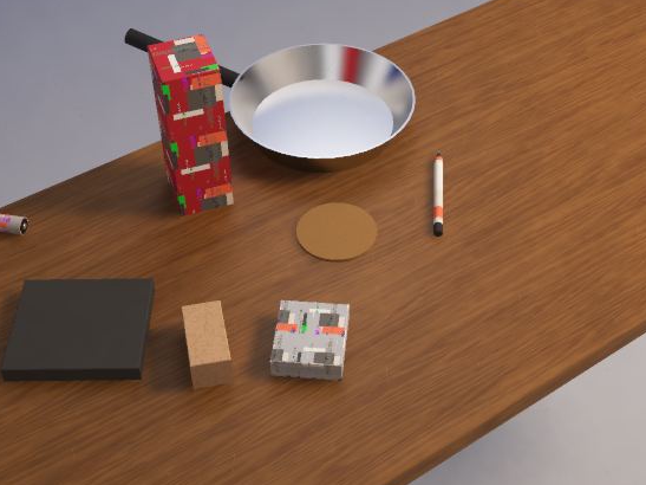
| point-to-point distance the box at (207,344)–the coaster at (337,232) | 0.24 m. |
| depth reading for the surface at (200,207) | 1.28 m. |
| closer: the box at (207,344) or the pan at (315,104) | The box. |
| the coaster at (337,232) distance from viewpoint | 1.25 m. |
